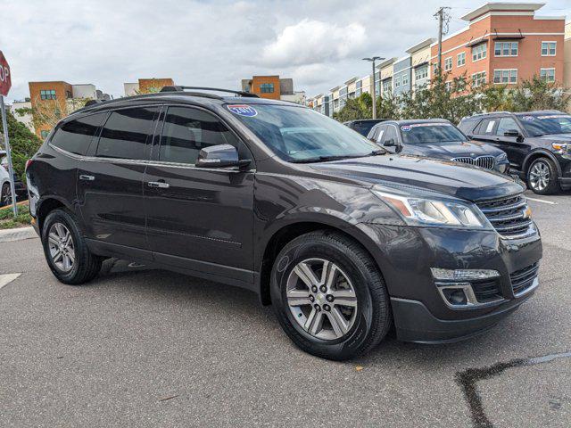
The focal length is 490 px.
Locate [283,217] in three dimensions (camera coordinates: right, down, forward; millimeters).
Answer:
(-15, 20, 3229)

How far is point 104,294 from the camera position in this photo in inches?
186

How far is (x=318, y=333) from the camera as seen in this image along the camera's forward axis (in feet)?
10.5

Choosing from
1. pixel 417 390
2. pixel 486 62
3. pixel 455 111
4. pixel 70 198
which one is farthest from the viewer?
pixel 486 62

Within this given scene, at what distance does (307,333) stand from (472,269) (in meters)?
1.11

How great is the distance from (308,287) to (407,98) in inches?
888

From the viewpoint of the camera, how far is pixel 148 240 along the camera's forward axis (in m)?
4.13

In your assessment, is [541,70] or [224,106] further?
[541,70]

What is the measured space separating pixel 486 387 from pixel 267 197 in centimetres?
175

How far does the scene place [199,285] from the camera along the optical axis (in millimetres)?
4855

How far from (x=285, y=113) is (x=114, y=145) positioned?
1.59 meters

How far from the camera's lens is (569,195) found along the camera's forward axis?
1009cm

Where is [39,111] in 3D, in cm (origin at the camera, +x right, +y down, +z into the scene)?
(-1260, -528, 2525)

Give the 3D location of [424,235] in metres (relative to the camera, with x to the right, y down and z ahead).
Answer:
(0.78, 0.12, 2.75)

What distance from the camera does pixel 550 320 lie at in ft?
11.9

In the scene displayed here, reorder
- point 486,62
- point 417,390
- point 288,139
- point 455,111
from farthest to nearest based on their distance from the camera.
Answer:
point 486,62
point 455,111
point 288,139
point 417,390

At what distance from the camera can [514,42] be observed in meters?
55.6

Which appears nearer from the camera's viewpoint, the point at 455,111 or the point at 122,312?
the point at 122,312

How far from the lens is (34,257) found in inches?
261

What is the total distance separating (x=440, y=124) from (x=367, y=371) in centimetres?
853

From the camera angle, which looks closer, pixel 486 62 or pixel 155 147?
pixel 155 147

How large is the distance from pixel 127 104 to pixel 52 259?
6.28ft

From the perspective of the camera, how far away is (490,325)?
2928 millimetres
